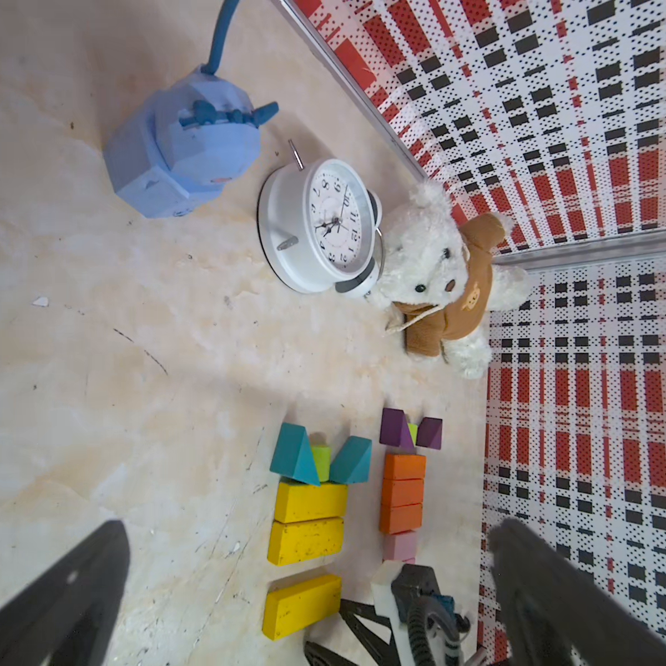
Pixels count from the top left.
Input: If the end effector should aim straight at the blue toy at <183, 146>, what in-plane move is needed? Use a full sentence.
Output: Centering the claw on the blue toy at <183, 146> means moving it 64 millimetres to the left and 80 millimetres up.
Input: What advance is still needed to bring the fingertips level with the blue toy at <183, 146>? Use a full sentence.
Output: In the pointing direction, the distance still to close between the jaws and the blue toy at <183, 146> is 149 millimetres.
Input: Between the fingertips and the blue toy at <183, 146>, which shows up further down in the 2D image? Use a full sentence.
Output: The fingertips are further down in the 2D image.
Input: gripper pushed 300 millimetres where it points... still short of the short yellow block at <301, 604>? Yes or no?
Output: no
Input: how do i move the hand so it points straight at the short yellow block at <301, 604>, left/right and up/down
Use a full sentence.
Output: To face the short yellow block at <301, 604> head-on, the hand should translate 6 millimetres to the left and 270 millimetres down.
